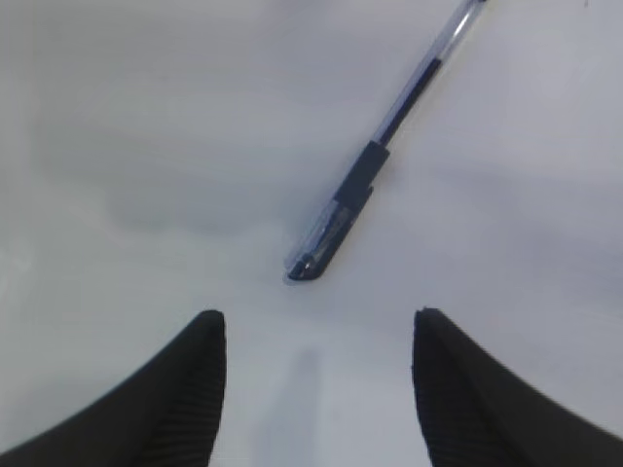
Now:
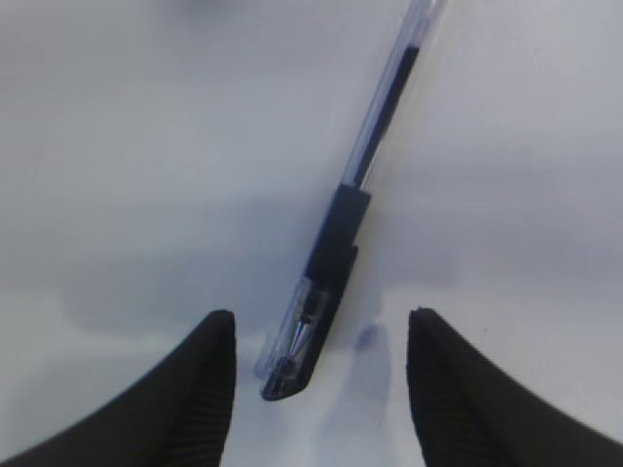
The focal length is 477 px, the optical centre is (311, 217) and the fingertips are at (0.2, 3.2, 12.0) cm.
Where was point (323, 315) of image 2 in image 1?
[341, 229]
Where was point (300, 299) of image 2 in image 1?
[327, 214]
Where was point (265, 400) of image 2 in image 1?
[289, 279]
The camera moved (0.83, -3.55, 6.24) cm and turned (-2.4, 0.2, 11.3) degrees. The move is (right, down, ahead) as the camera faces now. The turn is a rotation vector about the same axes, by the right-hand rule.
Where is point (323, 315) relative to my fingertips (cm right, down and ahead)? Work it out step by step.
Match in image 1: (341, 229)
Lens distortion: small
Corrected for the turn = (341, 229) rotated by (2.4, -0.2, -11.3) degrees = (339, 203)
Shift in y = 203 - 315 = -112 px
Pixels from centre = 203 - 217 = -14 px
Depth = (focal length * move down - pixels from centre * move ahead) / shift = (477 * (-3.55) - (-14) * 6.24) / (-112) = (-1693.35 - (-87.36)) / (-112) = -1605.99 / (-112) = 14.3 cm
Right of the camera = (x - centre x) * depth / focal length = (323 - 311) * 14.3 / 477 = 0.4 cm
Down from the camera = (y - centre y) * depth / focal length = (315 - 217) * 14.3 / 477 = 2.9 cm
Offset = (right, down, depth) - fingertips = (0.4, 2.9, 14.3) - (0.2, 3.2, 12.0) = (0.2, -0.3, 2.3) cm
If I closed now, would that point be between the fingertips? no
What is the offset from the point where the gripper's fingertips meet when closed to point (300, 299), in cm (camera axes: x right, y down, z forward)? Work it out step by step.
Match in image 1: (327, 214)
Lens distortion: small
Corrected for the turn = (327, 214) rotated by (2.4, -0.2, -11.3) degrees = (322, 191)
Shift in y = 191 - 299 = -108 px
Pixels from centre = 191 - 217 = -26 px
Depth = (focal length * move down - pixels from centre * move ahead) / shift = (477 * (-3.55) - (-26) * 6.24) / (-108) = (-1693.35 - (-162.24)) / (-108) = -1531.11 / (-108) = 14.2 cm
Right of the camera = (x - centre x) * depth / focal length = (300 - 311) * 14.2 / 477 = -0.3 cm
Down from the camera = (y - centre y) * depth / focal length = (299 - 217) * 14.2 / 477 = 2.4 cm
Offset = (right, down, depth) - fingertips = (-0.3, 2.4, 14.2) - (0.2, 3.2, 12.0) = (-0.5, -0.8, 2.2) cm
If I closed now, would that point be between the fingertips? no
